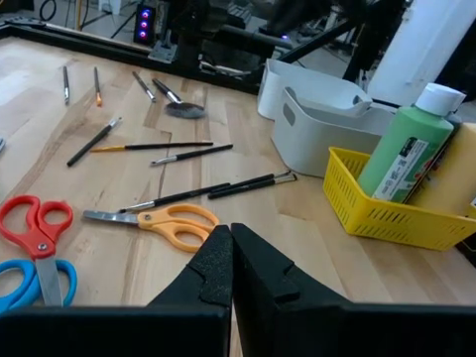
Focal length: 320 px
> How far are the yellow tray at 395,222 and the green bottle at 418,132 from each other in millimetres? Leave out the unit.
96
> How long is the green bottle in reality in millimetres? Leave out the unit.
118
